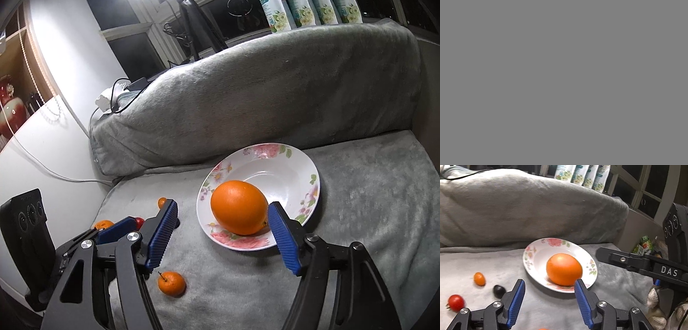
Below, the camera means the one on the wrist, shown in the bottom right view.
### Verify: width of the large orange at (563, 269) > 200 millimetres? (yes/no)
No.

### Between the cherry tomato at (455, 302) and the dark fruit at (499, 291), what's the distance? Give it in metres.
Around 0.087 metres.

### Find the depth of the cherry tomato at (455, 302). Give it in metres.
Roughly 0.136 metres.

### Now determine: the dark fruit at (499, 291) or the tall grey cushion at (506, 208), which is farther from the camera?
The tall grey cushion, it's more distant.

